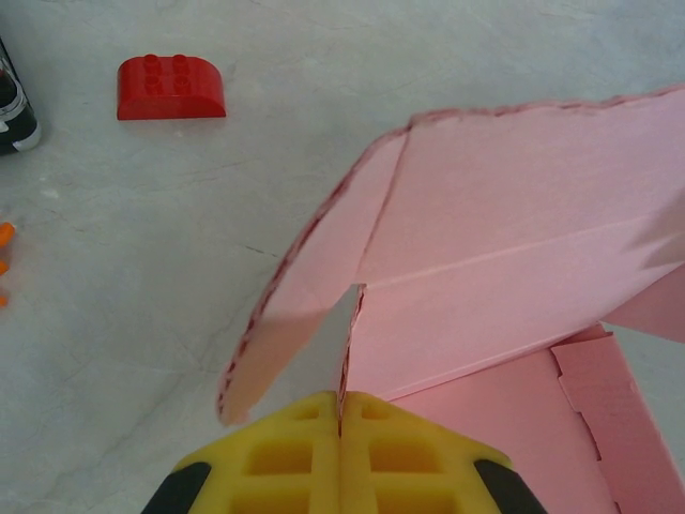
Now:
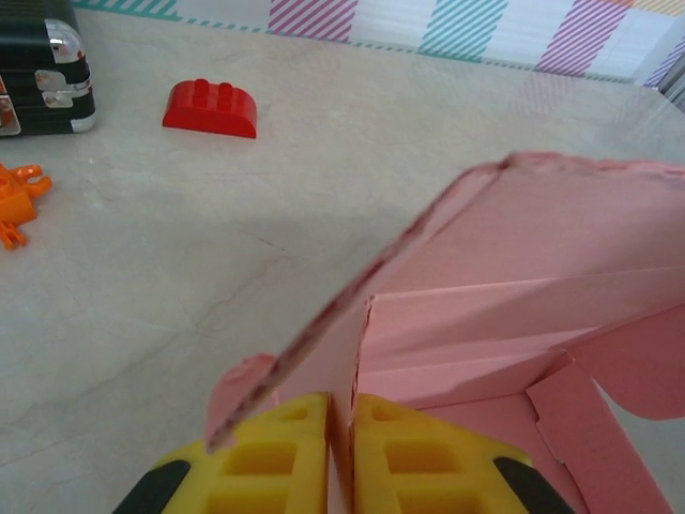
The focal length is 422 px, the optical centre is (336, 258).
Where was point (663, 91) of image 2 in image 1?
out of view
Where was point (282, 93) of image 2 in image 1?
[246, 45]
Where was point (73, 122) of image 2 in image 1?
[15, 144]
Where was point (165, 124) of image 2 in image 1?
[120, 118]
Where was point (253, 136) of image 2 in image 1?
[222, 115]
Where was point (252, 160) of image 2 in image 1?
[225, 146]
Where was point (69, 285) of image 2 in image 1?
[62, 341]
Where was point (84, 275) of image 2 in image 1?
[75, 327]
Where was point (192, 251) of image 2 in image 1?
[180, 276]
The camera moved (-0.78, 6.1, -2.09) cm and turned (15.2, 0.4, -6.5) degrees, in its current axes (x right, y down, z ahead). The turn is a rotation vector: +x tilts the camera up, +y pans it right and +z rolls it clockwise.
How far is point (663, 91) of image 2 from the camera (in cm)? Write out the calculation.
In image 1: out of view, so can't triangulate
Depth ≈ 62.3 cm
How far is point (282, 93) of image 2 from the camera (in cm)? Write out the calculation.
In image 1: (246, 45)
Lens distortion: small
With the camera's turn undone = (246, 45) rotated by (-15.2, -0.4, 6.5) degrees = (268, 163)
Shift in y = 163 − 93 = 70 px
Pixels from centre = 163 − 258 = -95 px
Depth = (focal length × move down − pixels from centre × move ahead) ÷ shift = (422 × 6.1 − (-95) × (-2.09)) ÷ 70 = (2574.2 − 198.55) ÷ 70 = 2375.65 ÷ 70 = 33.9 cm
